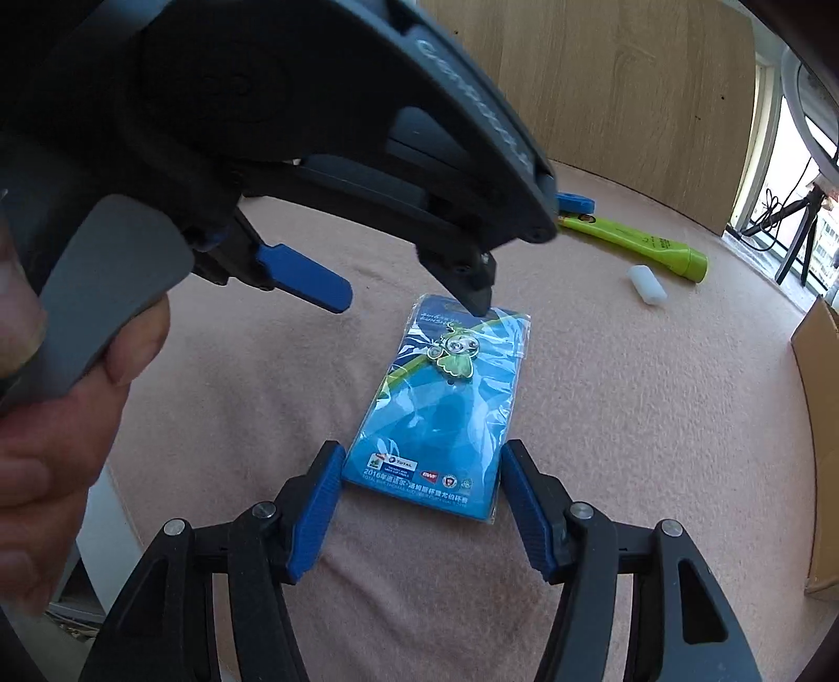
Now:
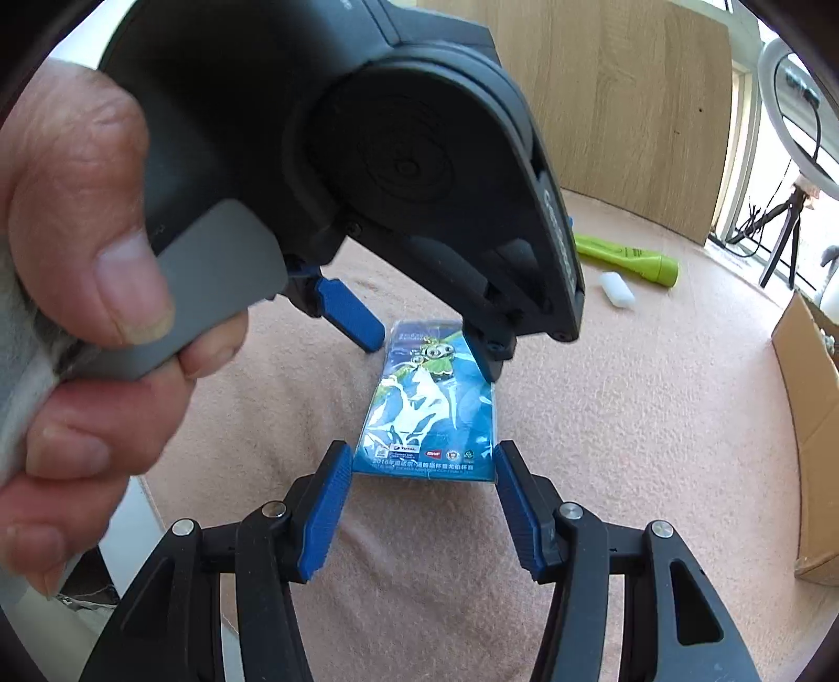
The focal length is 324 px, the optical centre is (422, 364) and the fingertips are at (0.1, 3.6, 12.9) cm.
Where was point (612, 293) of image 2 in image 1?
[642, 289]
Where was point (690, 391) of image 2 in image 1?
[723, 403]
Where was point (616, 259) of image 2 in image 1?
[644, 249]
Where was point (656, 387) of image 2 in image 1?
[692, 400]
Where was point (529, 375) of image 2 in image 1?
[562, 388]
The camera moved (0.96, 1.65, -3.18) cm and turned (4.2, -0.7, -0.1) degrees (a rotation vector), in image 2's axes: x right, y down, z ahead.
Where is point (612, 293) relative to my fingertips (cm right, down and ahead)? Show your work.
In image 1: (642, 289)
Lens distortion: too large to triangulate
Depth ≈ 22.7 cm
Right of the camera ≈ 15.5 cm
Down from the camera ≈ -5.8 cm
From the fingertips = (right, down, depth) - fingertips = (15.5, -5.8, 22.7) - (0.1, 3.6, 12.9) = (15.4, -9.4, 9.8) cm
Would the fingertips close on that exact spot? no
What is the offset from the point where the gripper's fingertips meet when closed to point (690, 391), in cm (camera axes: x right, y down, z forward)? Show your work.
In image 1: (723, 403)
Lens distortion: too large to triangulate
Depth ≈ 16.3 cm
Right of the camera ≈ 18.3 cm
Down from the camera ≈ 1.8 cm
From the fingertips = (right, down, depth) - fingertips = (18.3, 1.8, 16.3) - (0.1, 3.6, 12.9) = (18.2, -1.8, 3.4) cm
Would the fingertips close on that exact spot? no
